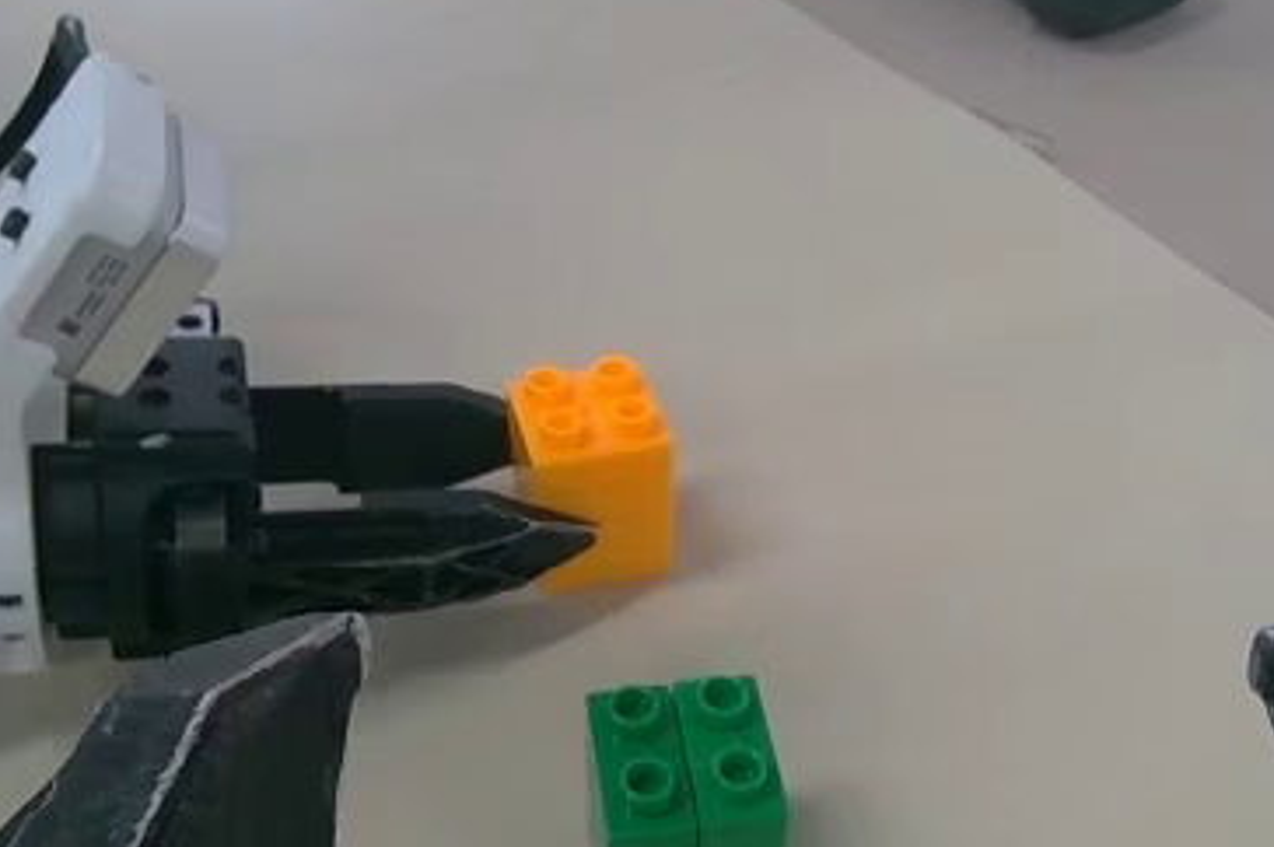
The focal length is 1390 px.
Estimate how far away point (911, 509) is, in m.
0.34
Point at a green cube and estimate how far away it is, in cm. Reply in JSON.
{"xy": [719, 712], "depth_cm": 23.9}
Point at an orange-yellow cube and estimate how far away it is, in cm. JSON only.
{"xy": [596, 449], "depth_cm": 29.1}
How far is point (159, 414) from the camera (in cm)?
25.5
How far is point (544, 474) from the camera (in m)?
0.29
